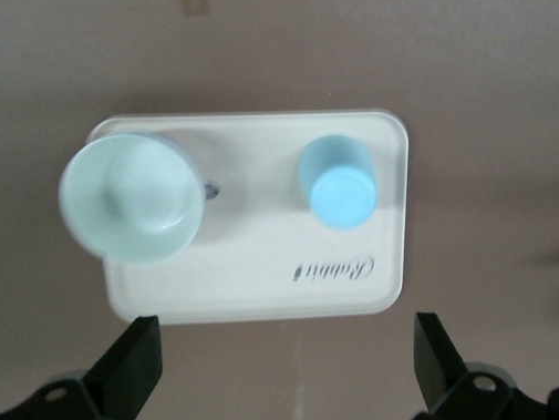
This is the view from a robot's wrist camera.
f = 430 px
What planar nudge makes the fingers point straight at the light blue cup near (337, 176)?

right: 0.026m, up: 0.033m

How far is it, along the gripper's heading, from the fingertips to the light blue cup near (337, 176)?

0.180m

